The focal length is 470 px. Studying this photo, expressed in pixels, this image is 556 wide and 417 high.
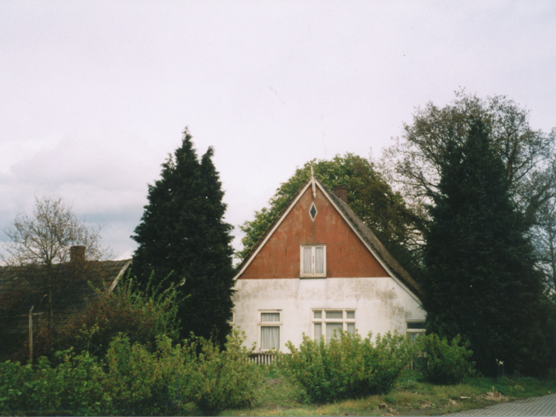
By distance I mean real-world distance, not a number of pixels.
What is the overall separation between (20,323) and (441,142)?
24203 millimetres

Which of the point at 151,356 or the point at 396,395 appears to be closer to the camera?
the point at 151,356

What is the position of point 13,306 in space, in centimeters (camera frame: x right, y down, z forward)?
(-1007, 373, 1766)

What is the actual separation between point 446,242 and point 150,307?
10868mm

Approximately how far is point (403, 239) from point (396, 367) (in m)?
19.9

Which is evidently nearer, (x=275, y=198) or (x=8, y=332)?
(x=8, y=332)

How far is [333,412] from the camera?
33.8ft

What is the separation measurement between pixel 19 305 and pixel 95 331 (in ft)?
25.8

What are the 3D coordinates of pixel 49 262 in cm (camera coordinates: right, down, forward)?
(-892, 211, 1812)

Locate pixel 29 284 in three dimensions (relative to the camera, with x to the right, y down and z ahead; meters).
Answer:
(-9.66, 2.93, 18.02)

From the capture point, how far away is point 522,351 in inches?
616

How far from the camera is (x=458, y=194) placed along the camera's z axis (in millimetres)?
17737

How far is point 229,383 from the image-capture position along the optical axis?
10.3 meters

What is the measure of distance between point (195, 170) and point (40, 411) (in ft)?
39.2

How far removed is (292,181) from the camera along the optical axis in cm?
3817

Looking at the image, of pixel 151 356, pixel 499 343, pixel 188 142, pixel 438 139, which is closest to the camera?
pixel 151 356

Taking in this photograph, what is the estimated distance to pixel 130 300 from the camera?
14.3 m

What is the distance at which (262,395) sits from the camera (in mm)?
11208

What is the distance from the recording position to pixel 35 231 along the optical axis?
58.3 ft

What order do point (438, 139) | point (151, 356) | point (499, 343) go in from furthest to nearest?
point (438, 139)
point (499, 343)
point (151, 356)

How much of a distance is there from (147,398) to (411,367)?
404 inches

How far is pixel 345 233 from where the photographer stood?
68.6 ft

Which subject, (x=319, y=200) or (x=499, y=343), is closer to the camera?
(x=499, y=343)
